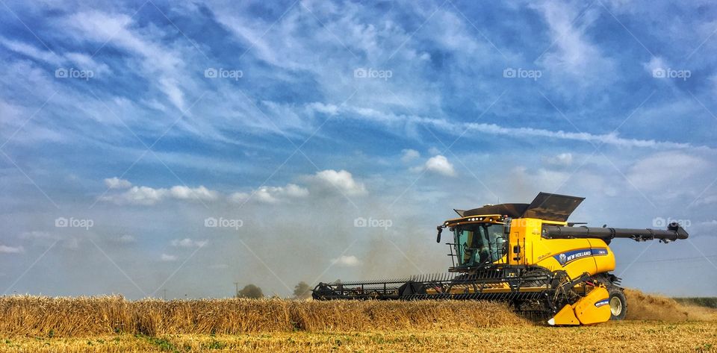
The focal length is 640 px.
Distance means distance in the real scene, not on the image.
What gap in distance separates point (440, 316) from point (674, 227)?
13.2 metres

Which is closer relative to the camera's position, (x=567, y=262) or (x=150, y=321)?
(x=150, y=321)

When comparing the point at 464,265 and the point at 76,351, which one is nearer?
the point at 76,351

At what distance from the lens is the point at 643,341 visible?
41.2 feet

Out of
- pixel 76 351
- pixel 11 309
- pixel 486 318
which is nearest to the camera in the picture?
pixel 76 351

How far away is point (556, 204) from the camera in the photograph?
63.3 ft

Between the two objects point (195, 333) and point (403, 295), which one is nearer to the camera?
point (195, 333)

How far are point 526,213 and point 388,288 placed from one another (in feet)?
15.5

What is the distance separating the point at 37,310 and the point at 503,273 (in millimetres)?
11429

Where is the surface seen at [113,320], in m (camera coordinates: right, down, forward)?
(-4.83, 2.84, 12.62)

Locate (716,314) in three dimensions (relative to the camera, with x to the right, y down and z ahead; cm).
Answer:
(1259, 486, 2253)

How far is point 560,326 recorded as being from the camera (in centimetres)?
1573

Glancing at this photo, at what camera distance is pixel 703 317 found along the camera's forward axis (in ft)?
68.3

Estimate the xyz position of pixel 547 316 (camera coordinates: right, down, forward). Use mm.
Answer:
(4743, 3518, 16062)

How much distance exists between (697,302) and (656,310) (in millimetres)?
16488

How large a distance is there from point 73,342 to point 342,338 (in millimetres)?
4676

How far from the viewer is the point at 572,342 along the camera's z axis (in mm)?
12406

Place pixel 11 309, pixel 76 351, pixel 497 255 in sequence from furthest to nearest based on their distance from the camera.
1. pixel 497 255
2. pixel 11 309
3. pixel 76 351

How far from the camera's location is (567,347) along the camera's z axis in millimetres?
11602

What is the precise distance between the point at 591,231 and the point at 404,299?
648cm

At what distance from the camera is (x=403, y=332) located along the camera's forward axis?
1319 centimetres

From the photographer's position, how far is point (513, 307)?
635 inches

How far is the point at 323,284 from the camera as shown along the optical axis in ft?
67.4
